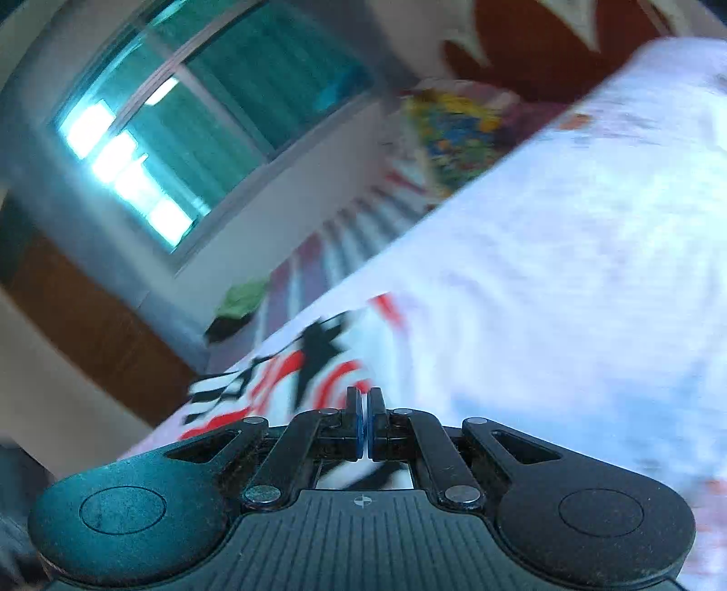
Give a pixel on the bedsheet, and its distance along the optical axis in cm. -> (568, 272), 22.5 cm
